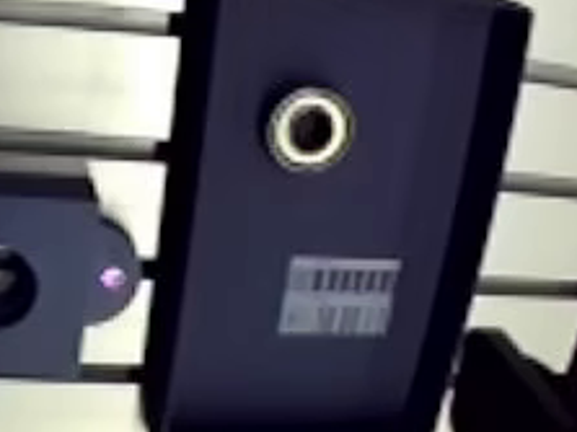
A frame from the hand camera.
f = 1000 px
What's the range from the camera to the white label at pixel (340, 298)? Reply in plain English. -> Relative to the camera, the white label at pixel (340, 298) sits at a depth of 42.3 cm.
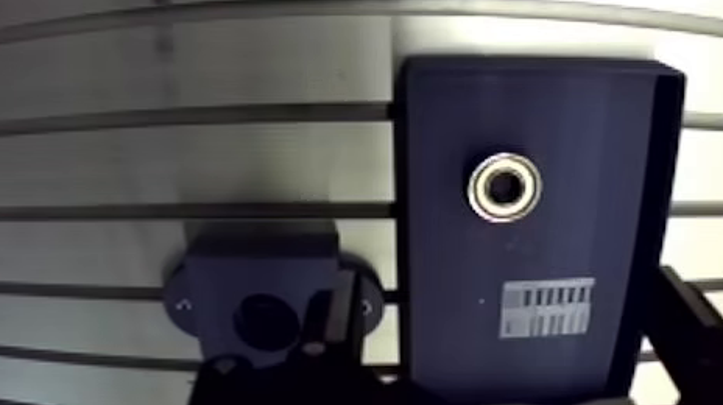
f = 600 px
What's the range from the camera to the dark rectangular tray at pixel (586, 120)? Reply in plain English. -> Relative to the camera, the dark rectangular tray at pixel (586, 120) sits at a depth of 26.7 cm.
